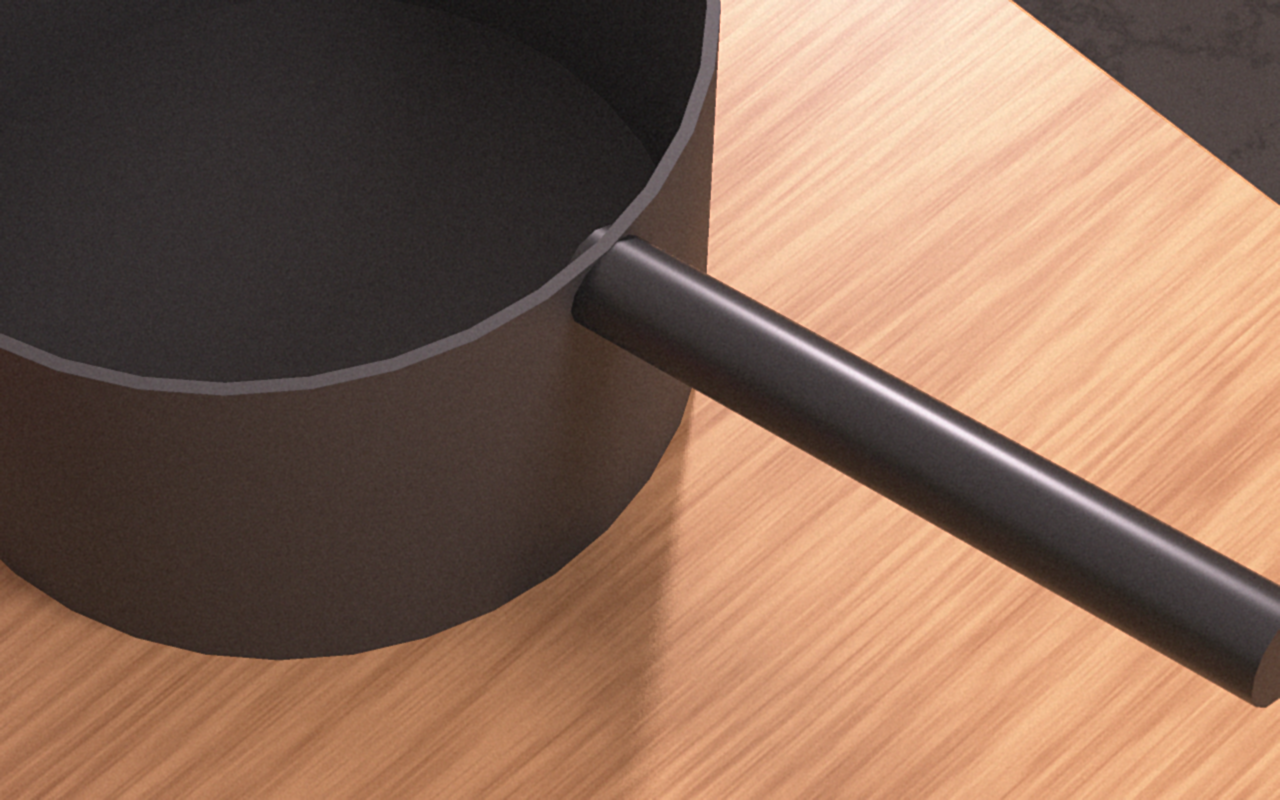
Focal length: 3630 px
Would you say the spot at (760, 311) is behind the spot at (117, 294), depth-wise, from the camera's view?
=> Nope
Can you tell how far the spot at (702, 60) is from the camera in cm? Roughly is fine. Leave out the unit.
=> 77
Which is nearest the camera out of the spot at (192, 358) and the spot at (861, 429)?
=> spot at (861, 429)
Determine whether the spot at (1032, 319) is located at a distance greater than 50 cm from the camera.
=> Yep
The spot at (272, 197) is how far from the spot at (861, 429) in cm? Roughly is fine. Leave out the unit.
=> 23
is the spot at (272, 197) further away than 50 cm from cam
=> Yep
